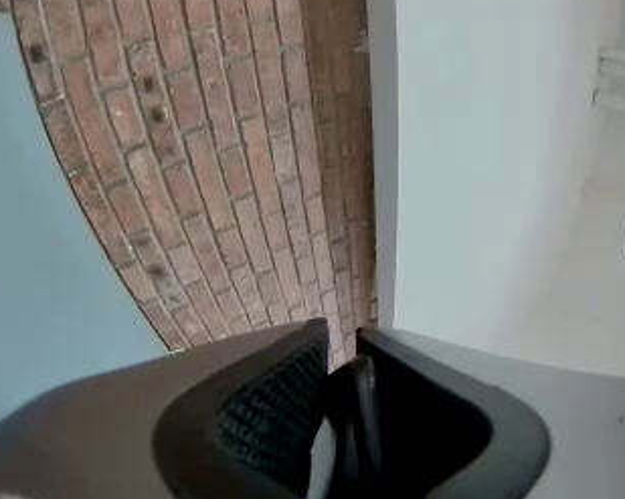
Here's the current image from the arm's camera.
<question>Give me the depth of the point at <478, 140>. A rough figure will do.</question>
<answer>74 cm</answer>
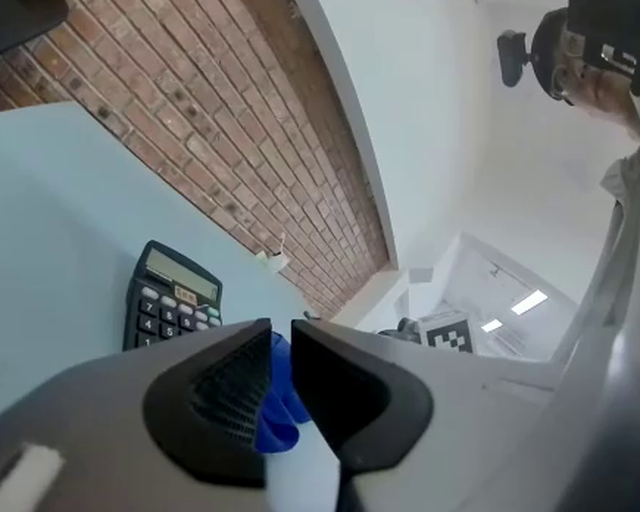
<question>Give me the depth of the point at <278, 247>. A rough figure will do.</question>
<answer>103 cm</answer>
